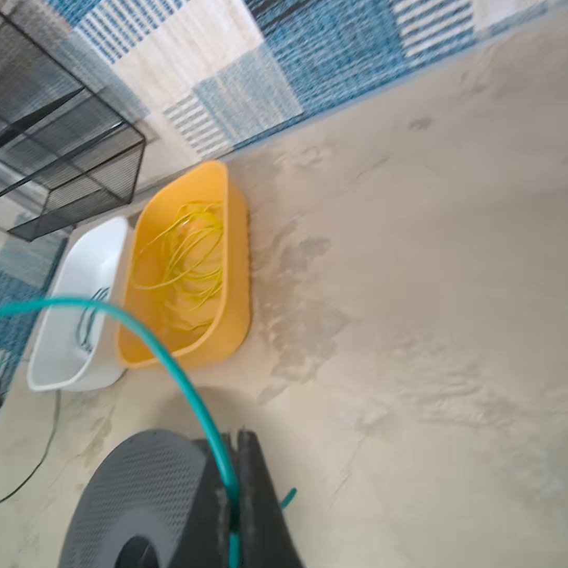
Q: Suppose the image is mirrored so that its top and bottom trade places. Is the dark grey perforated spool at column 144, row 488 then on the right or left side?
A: left
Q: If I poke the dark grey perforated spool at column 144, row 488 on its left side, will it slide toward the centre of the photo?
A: yes
